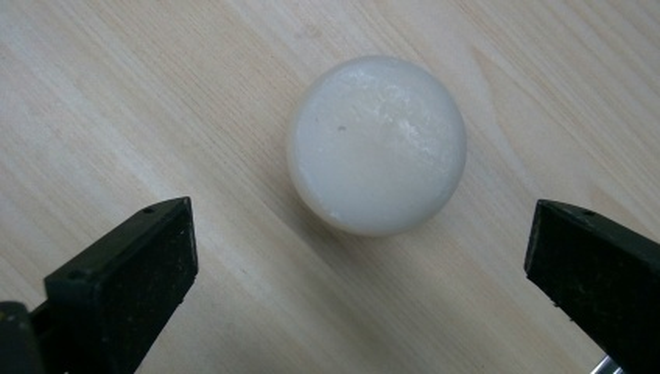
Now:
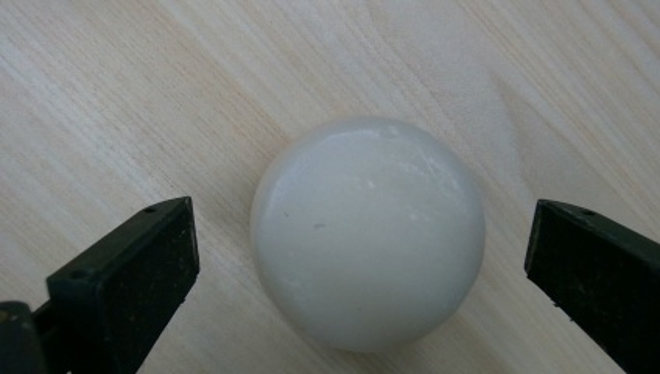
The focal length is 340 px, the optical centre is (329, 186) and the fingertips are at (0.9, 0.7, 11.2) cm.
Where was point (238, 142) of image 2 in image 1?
[270, 94]
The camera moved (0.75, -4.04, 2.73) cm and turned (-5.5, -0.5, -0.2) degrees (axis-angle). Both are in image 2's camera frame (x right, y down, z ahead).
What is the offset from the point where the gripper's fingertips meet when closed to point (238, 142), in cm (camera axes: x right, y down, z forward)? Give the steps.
Match in image 1: (270, 94)
Lens distortion: small
Corrected for the turn = (270, 94) rotated by (5.5, 0.5, 0.2) degrees = (272, 58)
Disparity in y = 58 - 142 = -84 px
Pixels from centre = 58 - 186 = -128 px
Depth = (focal length * move down - pixels from centre * move ahead) / disparity = (340 * (-4.04) - (-128) * 2.73) / (-84) = (-1373.6 - (-349.44)) / (-84) = -1024.16 / (-84) = 12.2 cm
Right of the camera = (x - centre x) * depth / focal length = (238 - 329) * 12.2 / 340 = -3.3 cm
Down from the camera = (y - centre y) * depth / focal length = (142 - 186) * 12.2 / 340 = -1.6 cm
Offset = (right, down, depth) - fingertips = (-3.3, -1.6, 12.2) - (0.9, 0.7, 11.2) = (-4.2, -2.3, 1.0) cm
Between the fingers? no
